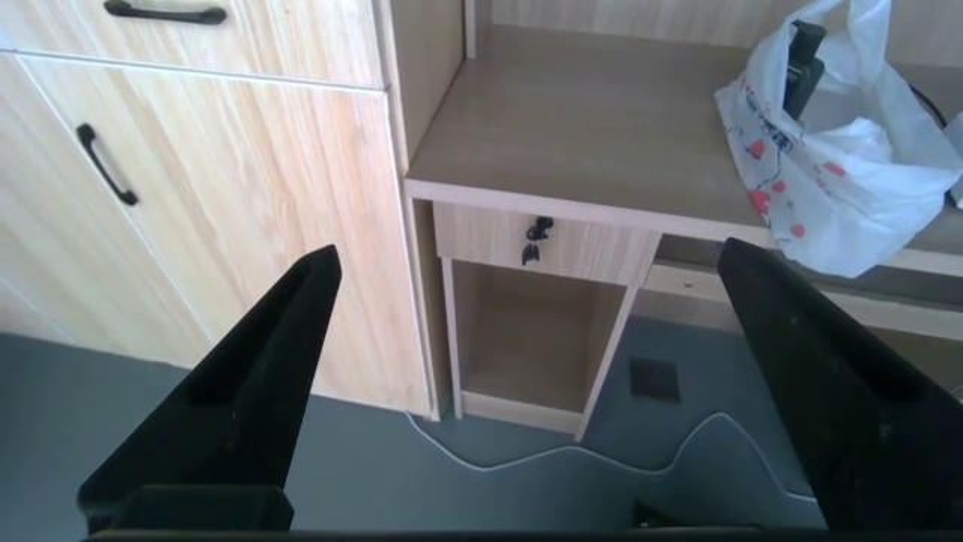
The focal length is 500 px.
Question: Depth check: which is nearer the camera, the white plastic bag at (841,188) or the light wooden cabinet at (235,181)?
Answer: The white plastic bag, it seems.

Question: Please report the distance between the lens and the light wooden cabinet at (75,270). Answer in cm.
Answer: Maybe 83.2 cm.

